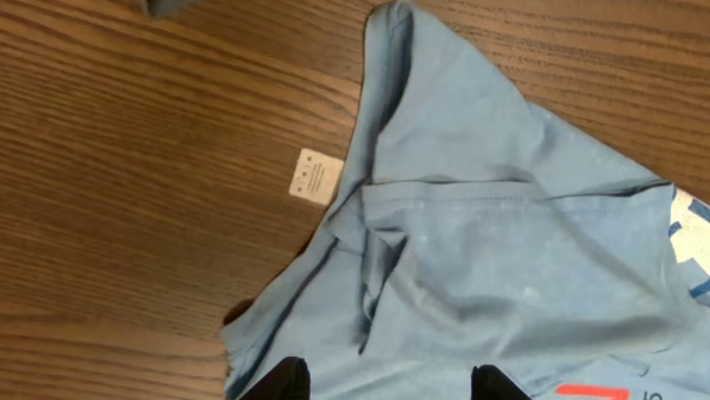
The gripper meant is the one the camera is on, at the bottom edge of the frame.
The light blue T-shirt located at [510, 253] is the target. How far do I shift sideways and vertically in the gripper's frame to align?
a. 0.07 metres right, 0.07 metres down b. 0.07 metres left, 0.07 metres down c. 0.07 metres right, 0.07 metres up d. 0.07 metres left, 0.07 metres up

a

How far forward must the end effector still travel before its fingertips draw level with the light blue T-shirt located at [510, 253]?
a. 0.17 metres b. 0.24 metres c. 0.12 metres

a

